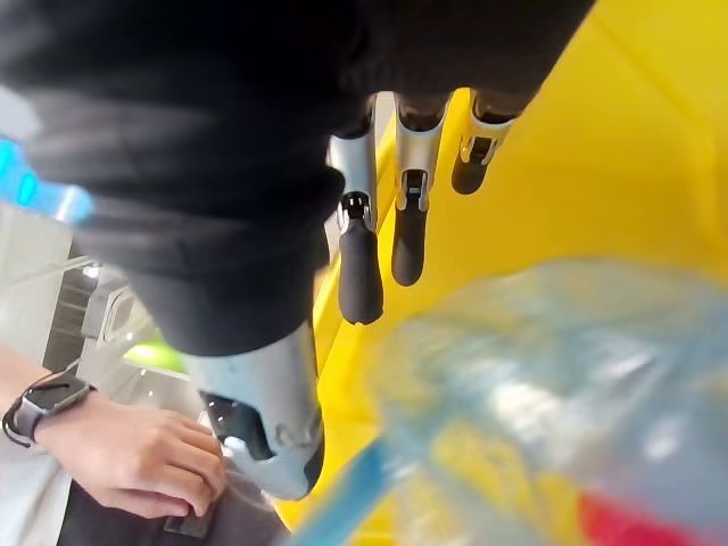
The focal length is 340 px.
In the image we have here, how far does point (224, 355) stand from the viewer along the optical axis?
0.065 m

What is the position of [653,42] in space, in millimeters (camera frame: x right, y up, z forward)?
(157, 126, 173)

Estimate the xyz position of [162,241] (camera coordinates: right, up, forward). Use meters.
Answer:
(-0.029, 0.006, 0.051)

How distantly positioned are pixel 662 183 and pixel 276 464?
25.9 centimetres

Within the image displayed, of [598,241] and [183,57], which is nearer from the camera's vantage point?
[183,57]

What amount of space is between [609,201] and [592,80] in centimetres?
6.8

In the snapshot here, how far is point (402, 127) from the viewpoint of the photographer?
10.8cm

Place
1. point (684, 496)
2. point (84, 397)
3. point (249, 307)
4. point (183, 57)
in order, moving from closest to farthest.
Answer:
point (183, 57)
point (249, 307)
point (684, 496)
point (84, 397)

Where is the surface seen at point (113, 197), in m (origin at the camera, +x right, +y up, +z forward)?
(-0.035, 0.013, 0.049)

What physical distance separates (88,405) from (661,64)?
1.767 ft

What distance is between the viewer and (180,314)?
59mm

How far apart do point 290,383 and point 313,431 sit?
1.8cm

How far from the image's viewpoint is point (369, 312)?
128mm

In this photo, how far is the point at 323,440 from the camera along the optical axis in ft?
0.290

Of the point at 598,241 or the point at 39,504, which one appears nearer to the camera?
the point at 598,241

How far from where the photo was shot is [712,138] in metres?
0.195

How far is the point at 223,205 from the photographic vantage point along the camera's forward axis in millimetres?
50

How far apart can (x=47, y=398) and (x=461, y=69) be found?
46.5cm

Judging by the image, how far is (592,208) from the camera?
20.0 cm

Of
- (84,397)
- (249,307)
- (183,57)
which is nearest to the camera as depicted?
(183,57)

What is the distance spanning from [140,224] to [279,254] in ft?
0.068

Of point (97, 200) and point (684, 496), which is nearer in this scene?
point (97, 200)

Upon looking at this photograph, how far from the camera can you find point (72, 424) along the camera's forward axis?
0.340 meters
